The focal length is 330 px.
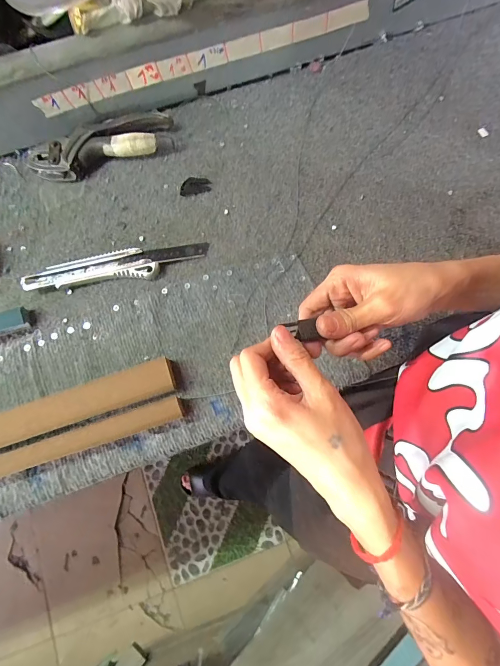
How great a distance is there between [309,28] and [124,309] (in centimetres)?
41.5

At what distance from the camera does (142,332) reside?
361 millimetres

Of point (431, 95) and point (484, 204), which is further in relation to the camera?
point (431, 95)

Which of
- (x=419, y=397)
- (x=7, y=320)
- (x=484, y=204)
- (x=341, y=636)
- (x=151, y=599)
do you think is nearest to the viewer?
(x=419, y=397)

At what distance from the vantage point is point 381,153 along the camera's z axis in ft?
1.374

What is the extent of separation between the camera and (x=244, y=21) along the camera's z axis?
0.373 meters

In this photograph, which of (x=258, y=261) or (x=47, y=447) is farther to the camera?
(x=258, y=261)

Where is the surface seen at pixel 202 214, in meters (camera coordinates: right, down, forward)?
(-0.057, -0.142, 0.393)

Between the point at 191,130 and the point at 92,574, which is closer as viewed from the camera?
the point at 191,130

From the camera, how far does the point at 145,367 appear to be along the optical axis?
0.331 m

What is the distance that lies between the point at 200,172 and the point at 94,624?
1.416m

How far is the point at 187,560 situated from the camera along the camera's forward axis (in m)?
1.128

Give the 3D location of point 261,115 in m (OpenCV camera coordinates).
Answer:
(0.015, -0.284, 0.429)

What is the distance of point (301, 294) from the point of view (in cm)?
36.8

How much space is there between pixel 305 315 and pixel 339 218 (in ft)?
0.655

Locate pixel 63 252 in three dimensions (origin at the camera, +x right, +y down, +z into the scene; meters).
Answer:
(-0.219, -0.094, 0.386)

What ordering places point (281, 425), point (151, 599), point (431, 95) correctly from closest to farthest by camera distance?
1. point (281, 425)
2. point (431, 95)
3. point (151, 599)

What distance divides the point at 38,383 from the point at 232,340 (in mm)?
209

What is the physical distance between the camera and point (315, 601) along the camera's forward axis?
30.24 inches

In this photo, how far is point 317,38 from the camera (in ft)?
1.400

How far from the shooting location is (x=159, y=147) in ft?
1.348

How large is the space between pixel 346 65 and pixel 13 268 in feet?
1.650

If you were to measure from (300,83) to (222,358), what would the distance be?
1.264 feet
